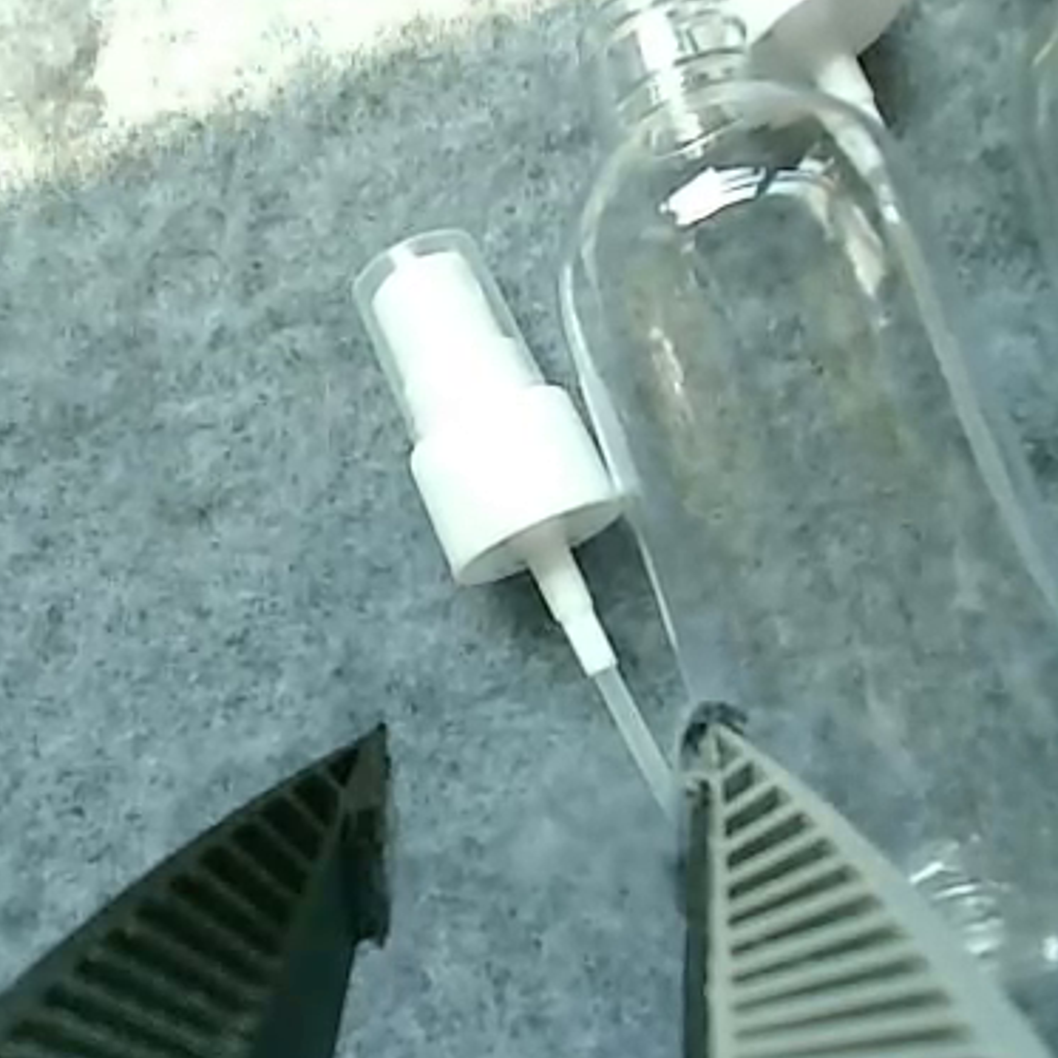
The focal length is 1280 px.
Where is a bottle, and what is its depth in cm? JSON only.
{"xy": [843, 546], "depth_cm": 16.0}
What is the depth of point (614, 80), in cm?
16.1
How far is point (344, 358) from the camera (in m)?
0.177
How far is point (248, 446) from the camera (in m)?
0.179
